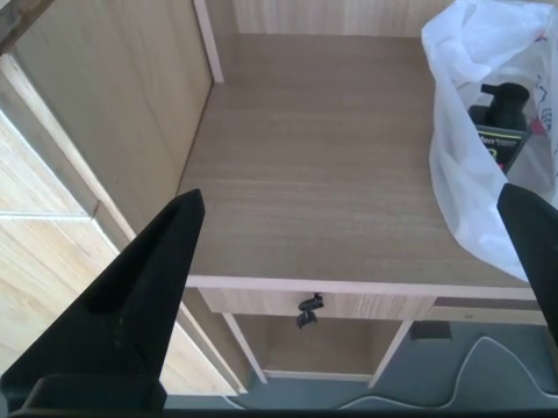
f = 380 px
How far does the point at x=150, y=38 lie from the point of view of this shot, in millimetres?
About 385mm from the camera.

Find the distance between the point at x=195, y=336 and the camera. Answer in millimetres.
The point at x=195, y=336 sits about 575mm away.

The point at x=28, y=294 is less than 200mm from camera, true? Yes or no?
No

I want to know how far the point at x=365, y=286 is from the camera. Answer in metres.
Roughly 0.389m.

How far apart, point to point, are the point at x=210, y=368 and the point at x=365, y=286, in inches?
~17.0in

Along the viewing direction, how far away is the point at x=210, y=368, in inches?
It's about 27.7in away.

